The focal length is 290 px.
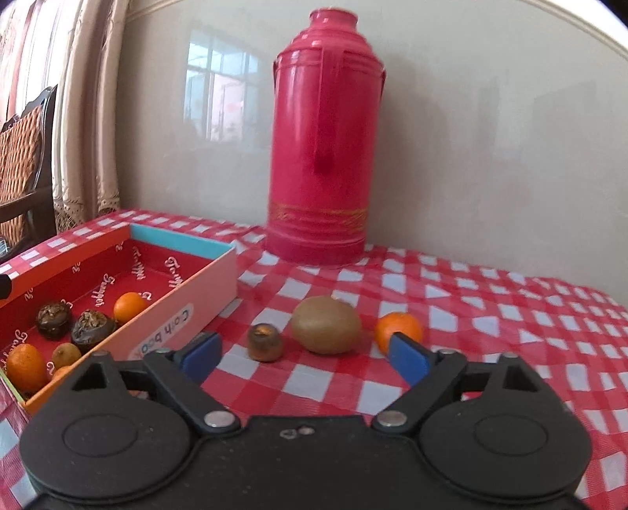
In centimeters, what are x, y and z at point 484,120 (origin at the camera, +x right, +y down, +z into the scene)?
(29.1, -23.7, 36.8)

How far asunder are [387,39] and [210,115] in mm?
363

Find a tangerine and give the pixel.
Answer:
(398, 328)

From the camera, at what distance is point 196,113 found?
0.512 meters

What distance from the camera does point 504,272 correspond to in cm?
41.2

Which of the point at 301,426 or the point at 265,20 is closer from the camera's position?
the point at 301,426

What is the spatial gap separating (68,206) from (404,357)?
0.751 m

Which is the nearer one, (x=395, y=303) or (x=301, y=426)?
(x=301, y=426)

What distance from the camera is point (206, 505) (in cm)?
3.2

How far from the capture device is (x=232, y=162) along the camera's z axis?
52.9 centimetres

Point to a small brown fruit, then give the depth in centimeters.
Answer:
[265,341], 21.2 centimeters

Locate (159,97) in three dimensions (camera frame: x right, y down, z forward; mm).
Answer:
(-335, -384, 521)

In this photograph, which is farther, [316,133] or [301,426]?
[316,133]

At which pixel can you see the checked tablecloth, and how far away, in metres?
(491, 314), 0.296 metres

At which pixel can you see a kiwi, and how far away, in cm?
(326, 330), 22.0 cm

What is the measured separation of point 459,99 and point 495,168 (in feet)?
0.423

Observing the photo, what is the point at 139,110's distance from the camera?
54.7 cm

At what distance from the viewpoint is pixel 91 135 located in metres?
0.515

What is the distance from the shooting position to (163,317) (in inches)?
7.35

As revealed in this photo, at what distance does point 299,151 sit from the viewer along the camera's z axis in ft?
1.094

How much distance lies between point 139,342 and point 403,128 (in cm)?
45.9
